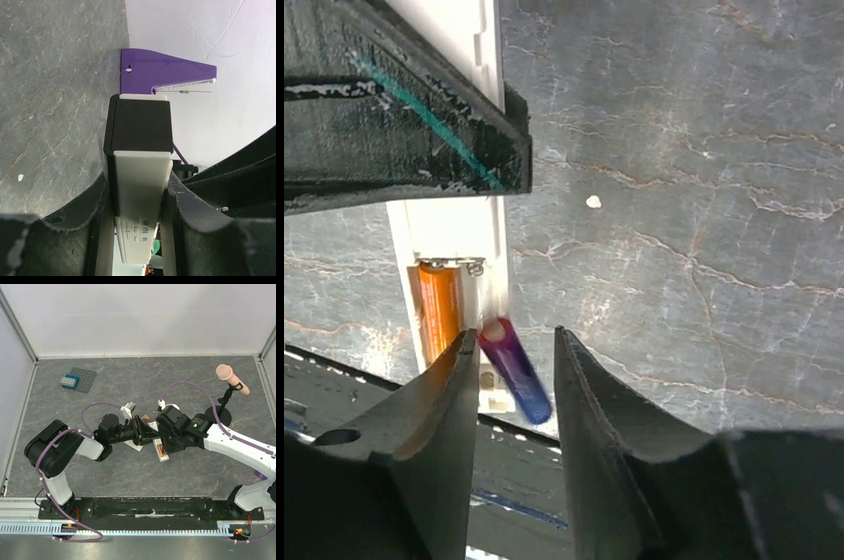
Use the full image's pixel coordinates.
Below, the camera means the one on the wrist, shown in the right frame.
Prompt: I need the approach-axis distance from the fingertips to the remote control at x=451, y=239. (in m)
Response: Approx. 0.008 m

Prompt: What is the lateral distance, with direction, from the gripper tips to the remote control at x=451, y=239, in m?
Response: 0.016 m to the left

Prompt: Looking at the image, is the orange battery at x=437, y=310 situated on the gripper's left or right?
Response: Left

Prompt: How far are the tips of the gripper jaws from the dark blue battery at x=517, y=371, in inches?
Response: Approx. 0.4 in

